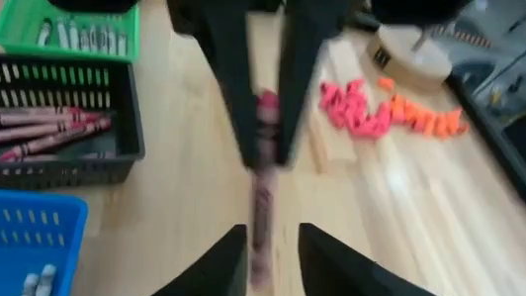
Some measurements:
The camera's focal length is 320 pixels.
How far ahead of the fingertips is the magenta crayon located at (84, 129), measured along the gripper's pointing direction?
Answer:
Roughly 7.4 inches.
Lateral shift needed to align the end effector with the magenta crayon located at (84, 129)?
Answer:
Best guess: 6.1 inches left.
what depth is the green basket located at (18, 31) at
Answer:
The green basket located at (18, 31) sits about 11.4 inches away.
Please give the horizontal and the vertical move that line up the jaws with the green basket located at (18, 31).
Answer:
Shift 8.6 inches left and 3.2 inches up.
